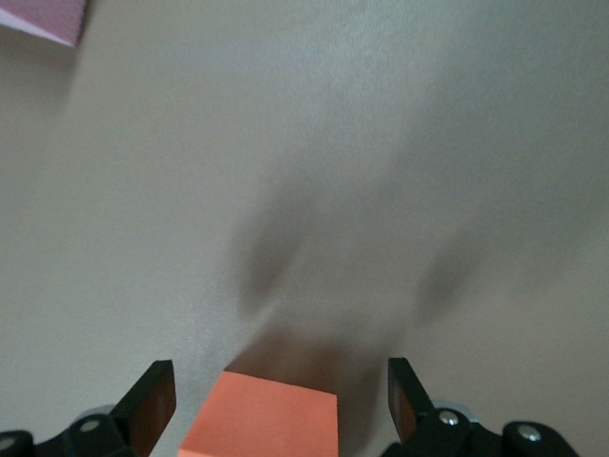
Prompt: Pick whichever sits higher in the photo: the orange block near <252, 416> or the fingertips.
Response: In the photo, the fingertips appear higher than the orange block near <252, 416>.

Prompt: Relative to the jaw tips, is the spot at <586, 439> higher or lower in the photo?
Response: The spot at <586, 439> is lower in the photo.

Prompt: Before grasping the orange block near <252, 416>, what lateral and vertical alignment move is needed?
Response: The planar move that aligns the end effector with the orange block near <252, 416> is 1.3 cm left and 1.9 cm down.

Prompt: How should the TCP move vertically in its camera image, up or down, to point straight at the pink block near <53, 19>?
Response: Pointing the TCP at the pink block near <53, 19> means moving it in the image up.

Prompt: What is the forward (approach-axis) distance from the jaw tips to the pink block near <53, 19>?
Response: Along the tool axis, the pink block near <53, 19> sits beyond the tool tip by 1.1 cm.

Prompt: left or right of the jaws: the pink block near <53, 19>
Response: With the gripper as reference, the pink block near <53, 19> sits to the left.

